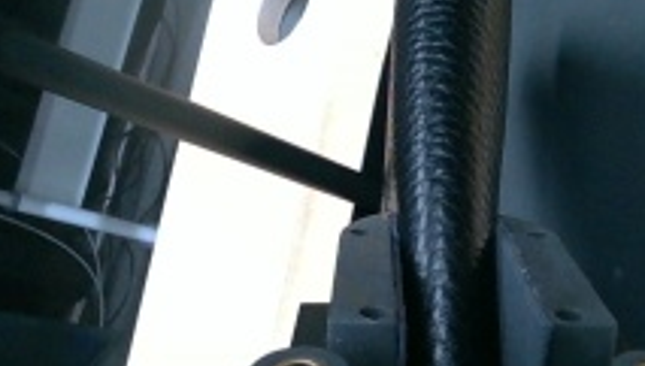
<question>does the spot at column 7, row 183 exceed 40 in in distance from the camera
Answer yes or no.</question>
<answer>Yes</answer>
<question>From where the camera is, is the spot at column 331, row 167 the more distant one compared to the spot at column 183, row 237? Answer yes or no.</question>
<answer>No</answer>
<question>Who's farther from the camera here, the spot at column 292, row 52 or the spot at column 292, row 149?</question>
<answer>The spot at column 292, row 52</answer>
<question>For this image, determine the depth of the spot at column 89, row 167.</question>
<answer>61.3 in</answer>
